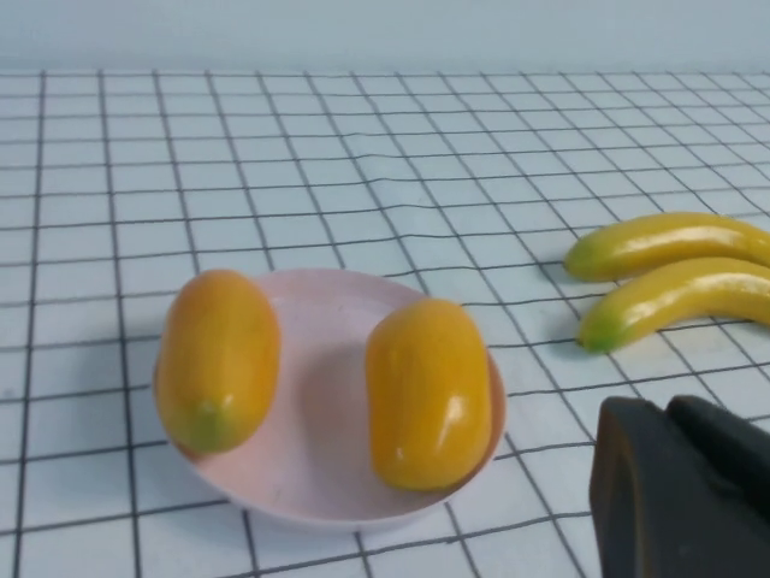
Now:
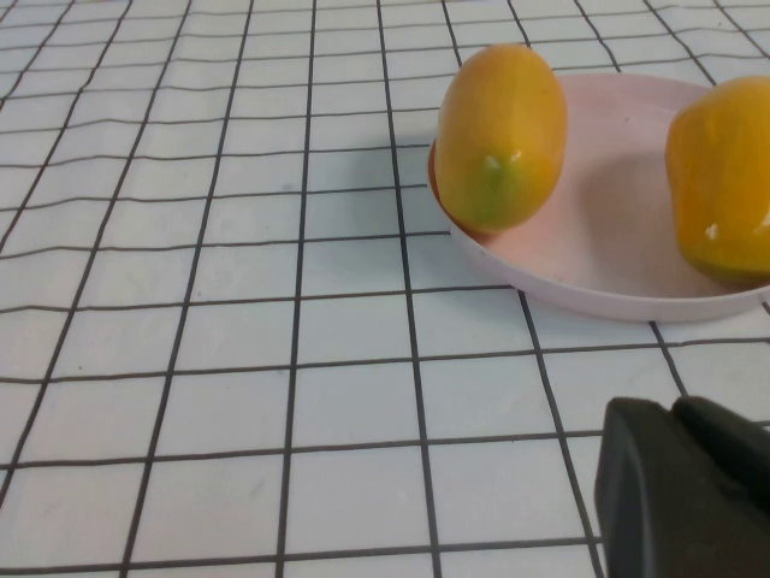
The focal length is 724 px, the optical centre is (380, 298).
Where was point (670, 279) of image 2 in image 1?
[371, 483]
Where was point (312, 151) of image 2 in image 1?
[35, 347]
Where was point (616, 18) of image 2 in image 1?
[334, 190]
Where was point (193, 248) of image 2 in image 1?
out of view
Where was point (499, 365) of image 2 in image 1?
out of view
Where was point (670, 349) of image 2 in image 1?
[369, 558]
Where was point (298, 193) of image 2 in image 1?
[20, 400]
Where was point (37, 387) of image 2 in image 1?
out of view
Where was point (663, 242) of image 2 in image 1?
[366, 442]
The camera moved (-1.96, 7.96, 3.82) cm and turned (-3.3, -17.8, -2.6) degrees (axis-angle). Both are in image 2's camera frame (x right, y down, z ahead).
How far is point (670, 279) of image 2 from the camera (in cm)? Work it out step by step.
Match in image 1: (371, 483)
Lens distortion: small
Without the rotation = (371, 483) rotated by (3.3, 17.8, 2.6) degrees = (593, 451)
Shift in y = 451 - 279 = 172 px
Pixels from centre = 451 - 298 = 153 px
Depth = (focal length × move down - pixels from centre × move ahead) / shift = (724 × 7.96 - 153 × 3.82) / 172 = (5763.04 - 584.46) / 172 = 5178.58 / 172 = 30.1 cm
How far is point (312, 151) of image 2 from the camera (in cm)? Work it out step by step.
Match in image 1: (35, 347)
Lens distortion: small
Without the rotation = (35, 347) rotated by (3.3, 17.8, 2.6) degrees = (282, 293)
Shift in y = 293 - 151 = 142 px
Pixels from centre = 293 - 298 = -5 px
Depth = (focal length × move down - pixels from centre × move ahead) / shift = (724 × 7.96 - (-5) × 3.82) / 142 = (5763.04 - (-19.1)) / 142 = 5782.14 / 142 = 40.7 cm
